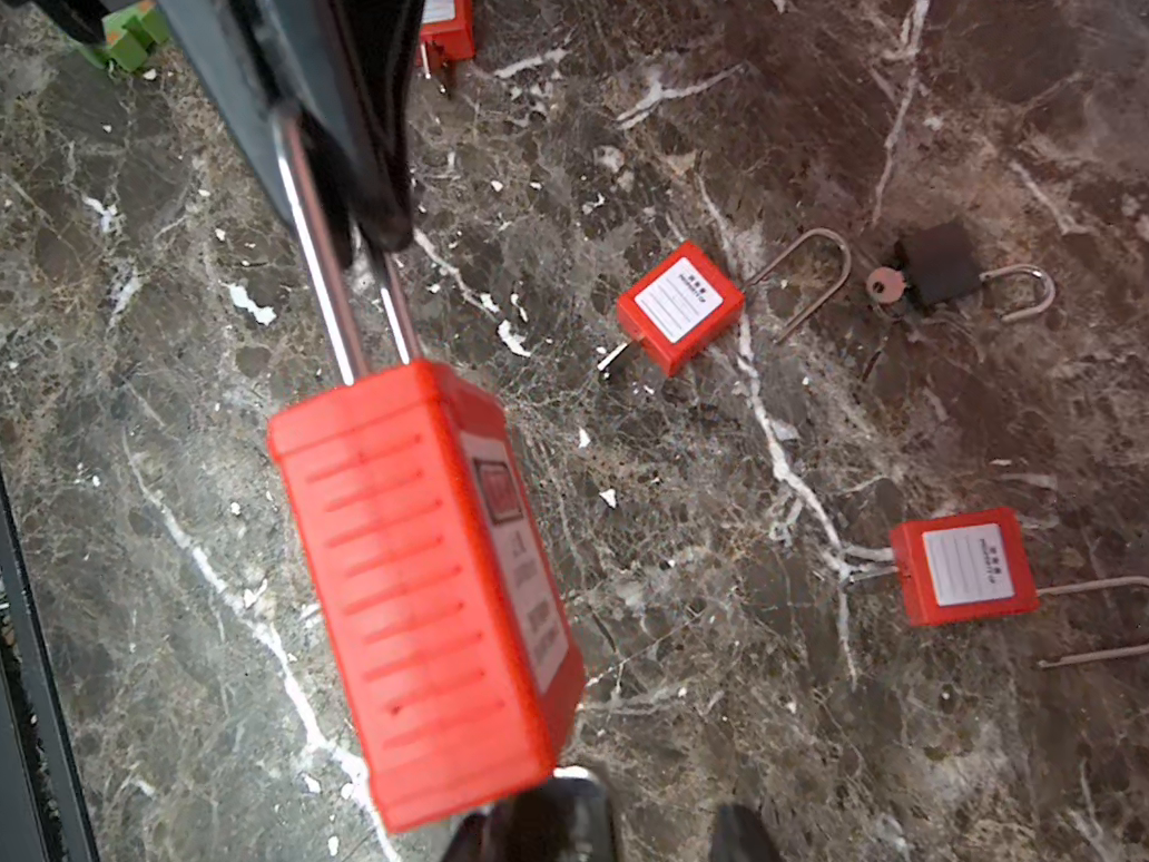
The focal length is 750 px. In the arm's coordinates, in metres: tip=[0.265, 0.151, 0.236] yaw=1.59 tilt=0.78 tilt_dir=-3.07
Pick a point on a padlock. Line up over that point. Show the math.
Padlock: pixel (450, 635)
Spot straight below the gripper: (592, 845)
Gap right in the picture ≈ -0.014 m
Gap up in the picture ≈ 0.023 m
Picture right, in the arm's axes = (cos(yaw), sin(yaw)) = (cos(1.59), sin(1.59)) = (-0.019, 1.000)
Picture up, in the arm's axes = (-sin(yaw), cos(yaw)) = (-1.000, -0.019)
Move = gap right · picture right + gap up · picture up = -0.014 · (-0.019, 1.000) + 0.023 · (-1.000, -0.019) = (-0.023, -0.014) m
Target = tip + move = (0.265, 0.151) + (-0.023, -0.014) = (0.242, 0.137) m
Distance to move = √((-0.023)² + (-0.014)²) = 0.027 m
Lined up already (within 0.02 m)? 0.027 ≥ 0.02, so no
